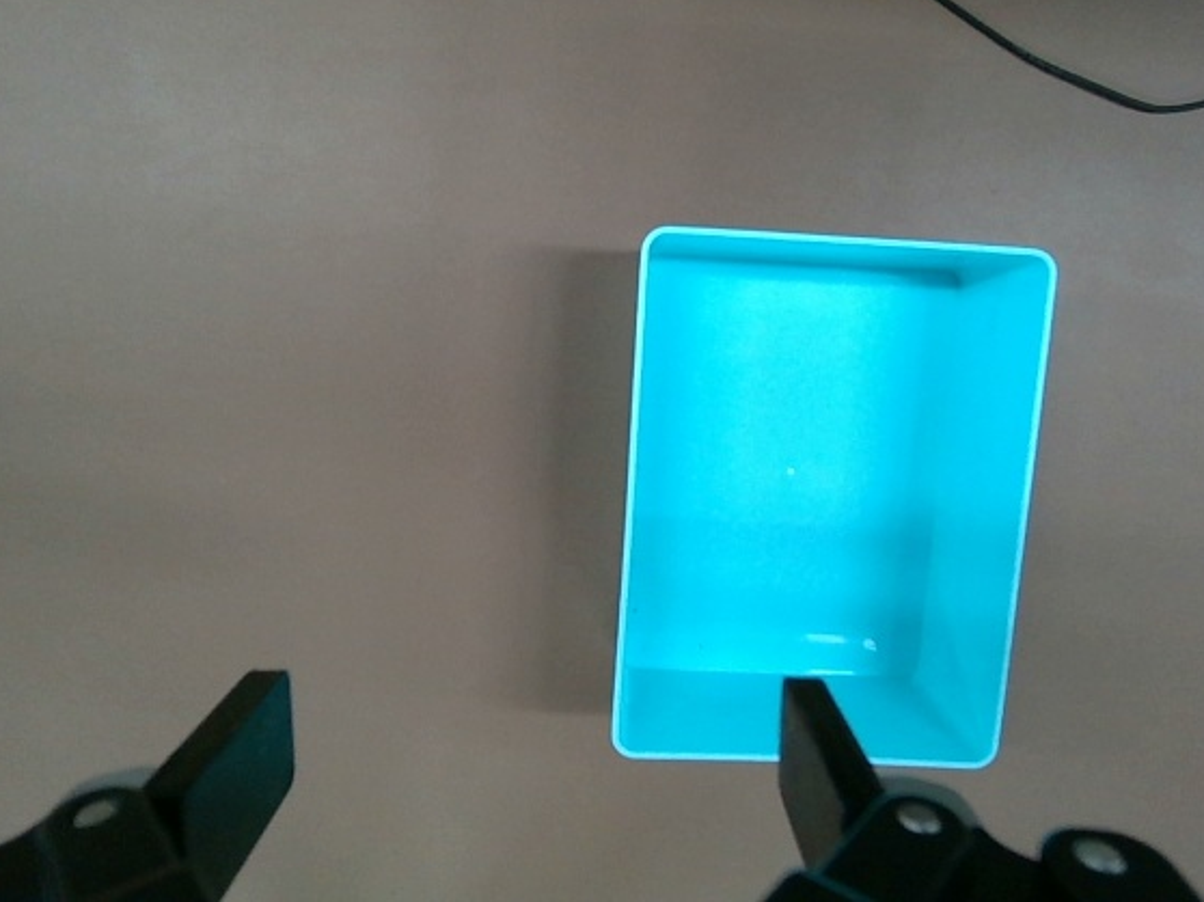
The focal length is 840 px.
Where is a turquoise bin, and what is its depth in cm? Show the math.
Position in the image: (840, 389)
Edges: (629, 489), (1025, 514)
Span in the image = sqrt((1025 - 629)^2 + (514 - 489)^2) = 397 px
True span ≈ 25.1 cm
Depth = focal length * true span / span in the image = 840 * 25.1 / 397 = 53.1 cm
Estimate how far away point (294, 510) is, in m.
0.59
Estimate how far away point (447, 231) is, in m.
0.56
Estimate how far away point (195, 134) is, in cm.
55.2
